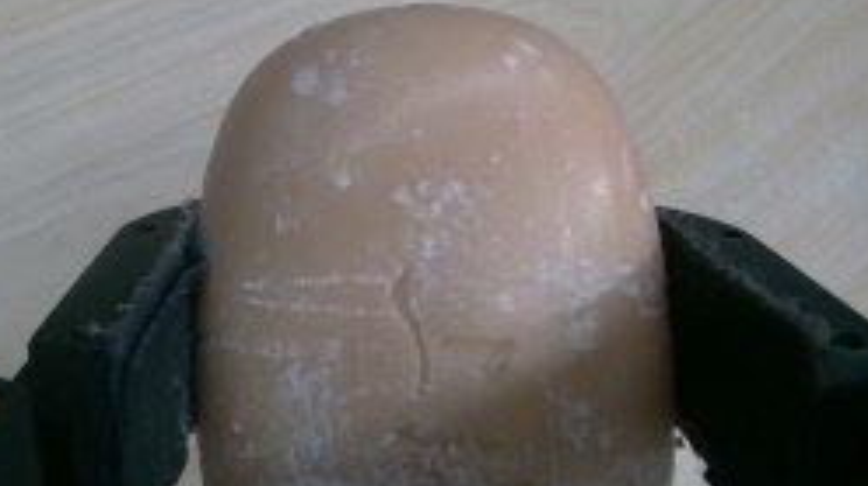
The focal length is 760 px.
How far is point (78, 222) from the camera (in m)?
0.20
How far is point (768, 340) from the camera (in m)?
0.07
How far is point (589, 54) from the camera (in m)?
0.28
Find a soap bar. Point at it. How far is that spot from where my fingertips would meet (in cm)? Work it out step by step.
Where the fingertips would meet: pixel (429, 257), depth ≈ 11.2 cm
Soap bar: pixel (435, 403), depth ≈ 7.8 cm
Ahead = object depth − fingertip depth = 7.8 − 11.2 = -3.4 cm
Right of the fingertips ≈ -0.3 cm
Down from the fingertips ≈ 1.3 cm
Straight-line distance = √(ahead² + right² + down²) = √((-3.4)² + (-0.3)² + 1.3²) = 3.7 cm
